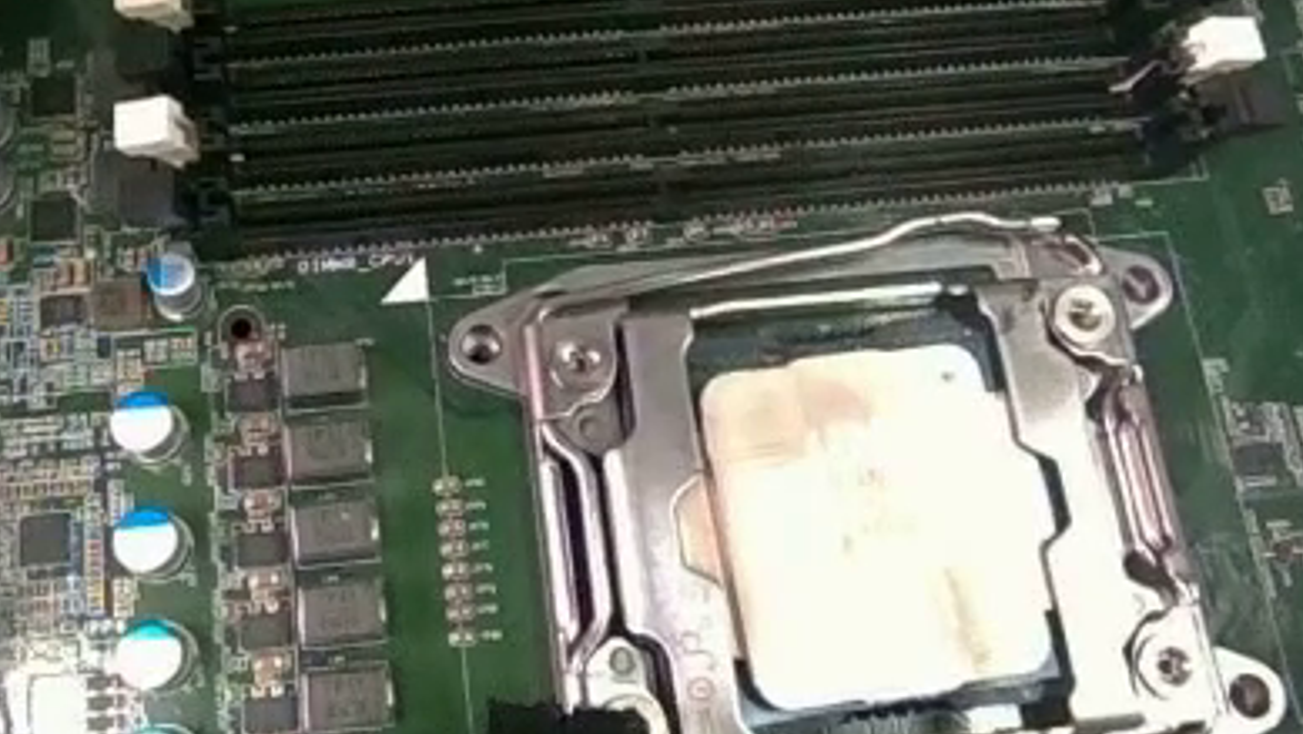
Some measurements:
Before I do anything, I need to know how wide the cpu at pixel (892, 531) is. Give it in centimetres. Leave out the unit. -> 4
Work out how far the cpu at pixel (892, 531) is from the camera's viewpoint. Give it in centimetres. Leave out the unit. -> 17
